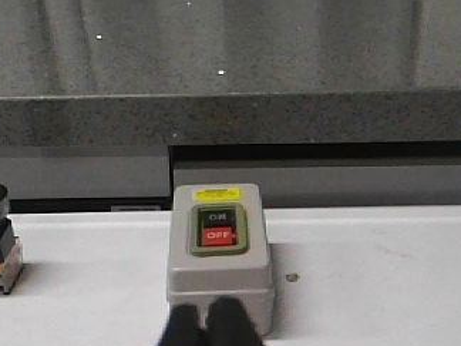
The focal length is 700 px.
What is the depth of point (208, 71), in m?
0.537
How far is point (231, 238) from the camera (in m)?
0.399
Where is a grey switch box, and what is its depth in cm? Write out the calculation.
Pixel: (219, 238)
Edges: (170, 255), (269, 259)
Apparent span = sqrt((269 - 170)^2 + (259 - 255)^2) = 99 px
Actual span: about 5.6 cm
Depth = focal length * actual span / apparent span = 700 * 5.6 / 99 = 39.6 cm
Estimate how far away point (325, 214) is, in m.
0.524
